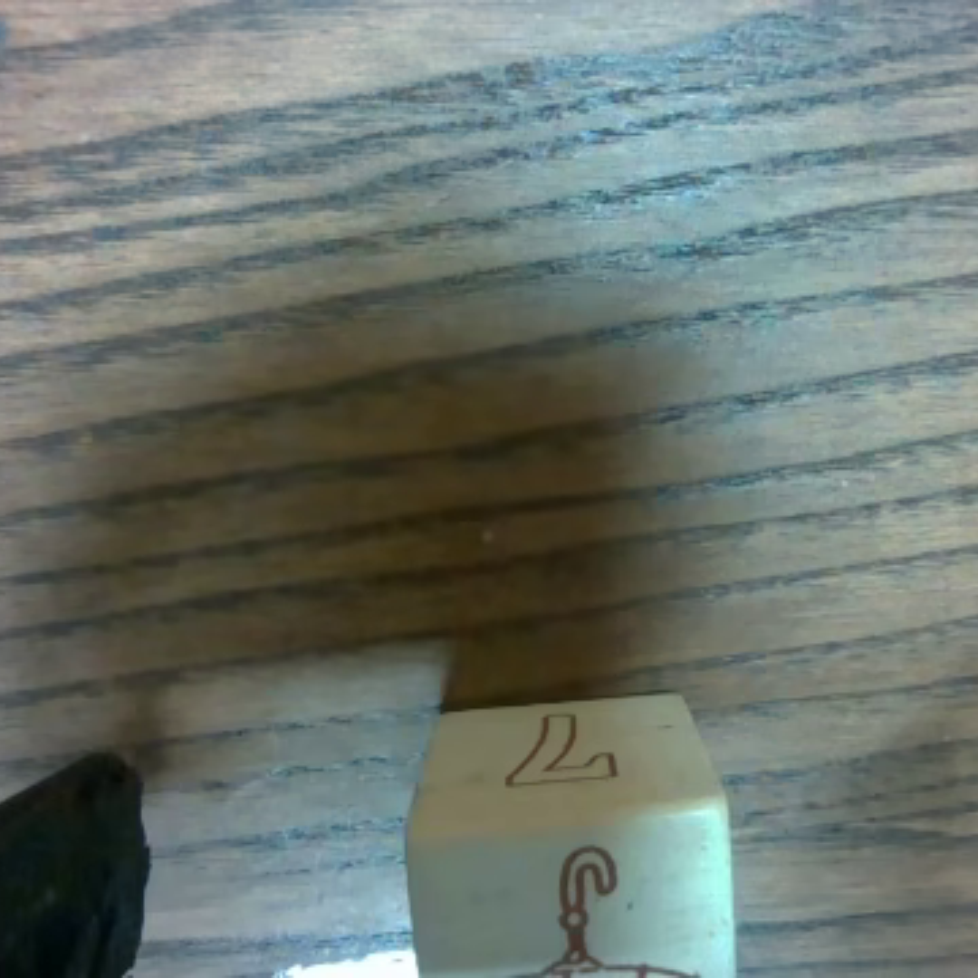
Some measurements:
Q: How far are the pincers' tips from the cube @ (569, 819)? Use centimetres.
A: Around 1.5 cm to the cube @ (569, 819).
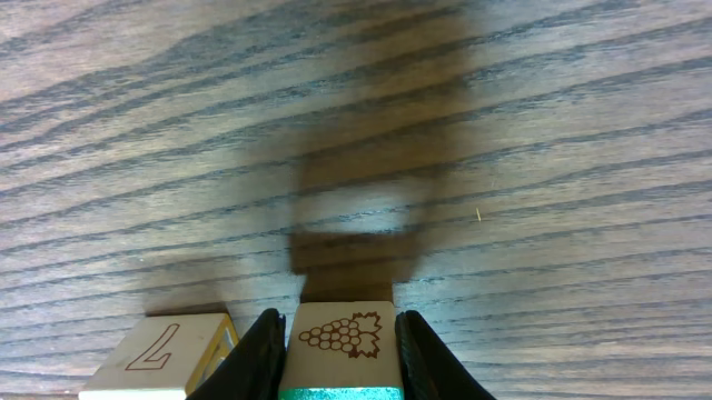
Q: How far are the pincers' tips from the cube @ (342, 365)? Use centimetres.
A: Around 1.3 cm to the cube @ (342, 365).
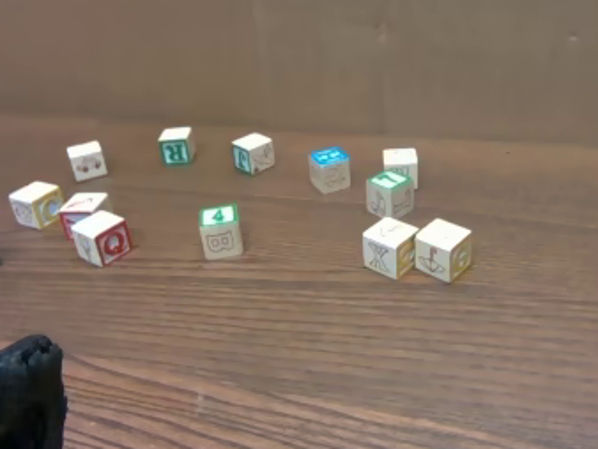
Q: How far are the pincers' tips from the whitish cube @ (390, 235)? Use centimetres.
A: Around 31.4 cm to the whitish cube @ (390, 235).
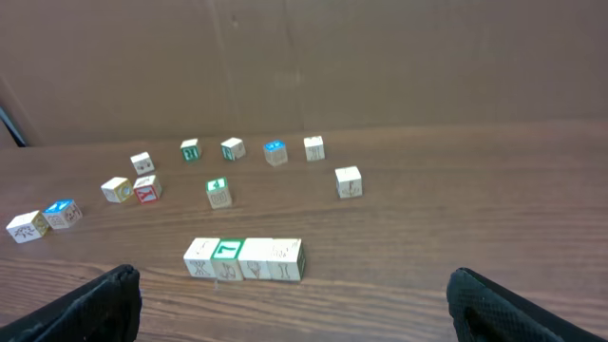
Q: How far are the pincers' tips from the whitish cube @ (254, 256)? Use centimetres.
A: Around 21.6 cm to the whitish cube @ (254, 256).
